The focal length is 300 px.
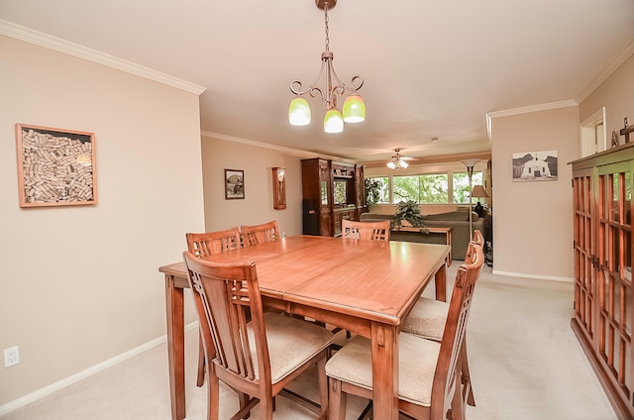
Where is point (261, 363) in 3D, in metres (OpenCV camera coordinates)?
(-0.21, 0.58, 1.14)

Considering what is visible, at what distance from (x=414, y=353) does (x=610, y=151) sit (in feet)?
5.10

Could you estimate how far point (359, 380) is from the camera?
1171 mm

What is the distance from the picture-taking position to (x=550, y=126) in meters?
3.82

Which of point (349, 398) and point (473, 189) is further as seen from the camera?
point (473, 189)

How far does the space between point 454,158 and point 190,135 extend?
7602 mm

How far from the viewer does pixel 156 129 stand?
2.56 meters

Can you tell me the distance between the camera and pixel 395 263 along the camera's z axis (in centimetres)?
164

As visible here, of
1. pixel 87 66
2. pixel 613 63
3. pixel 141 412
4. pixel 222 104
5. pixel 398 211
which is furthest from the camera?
pixel 398 211

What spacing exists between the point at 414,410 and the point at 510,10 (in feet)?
7.13

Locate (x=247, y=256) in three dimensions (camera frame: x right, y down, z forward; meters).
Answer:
(-0.45, 0.29, 1.92)

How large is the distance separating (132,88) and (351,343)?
2.49 metres

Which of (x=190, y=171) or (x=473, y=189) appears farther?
(x=473, y=189)

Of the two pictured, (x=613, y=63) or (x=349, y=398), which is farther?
(x=613, y=63)

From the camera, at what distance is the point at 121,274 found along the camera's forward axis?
232 cm

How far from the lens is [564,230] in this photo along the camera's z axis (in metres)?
3.81

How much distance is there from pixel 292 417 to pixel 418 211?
12.8 feet

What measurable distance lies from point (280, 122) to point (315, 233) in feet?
10.7

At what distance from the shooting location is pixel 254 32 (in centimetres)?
196

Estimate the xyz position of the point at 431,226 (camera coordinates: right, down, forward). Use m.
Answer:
(1.95, 0.28, 5.14)

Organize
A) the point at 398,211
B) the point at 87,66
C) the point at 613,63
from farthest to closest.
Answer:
the point at 398,211, the point at 613,63, the point at 87,66

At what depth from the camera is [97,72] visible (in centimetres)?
221

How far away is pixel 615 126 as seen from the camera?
269 cm
